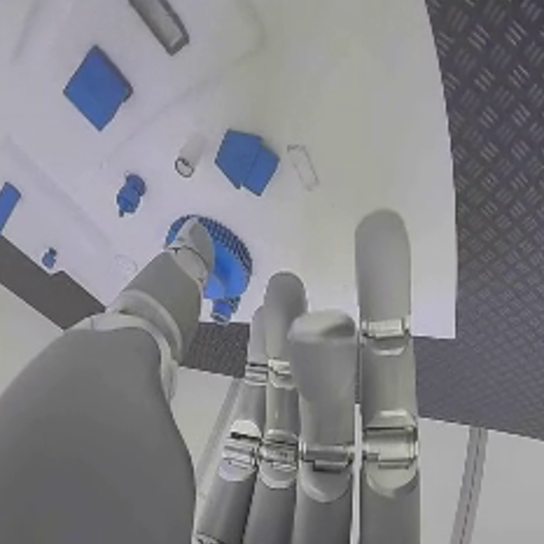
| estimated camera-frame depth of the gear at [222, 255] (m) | 0.19 |
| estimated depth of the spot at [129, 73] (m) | 0.12 |
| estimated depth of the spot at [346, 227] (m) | 0.16 |
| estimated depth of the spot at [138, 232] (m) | 0.22 |
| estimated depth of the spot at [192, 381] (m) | 1.19 |
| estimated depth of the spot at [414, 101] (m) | 0.11 |
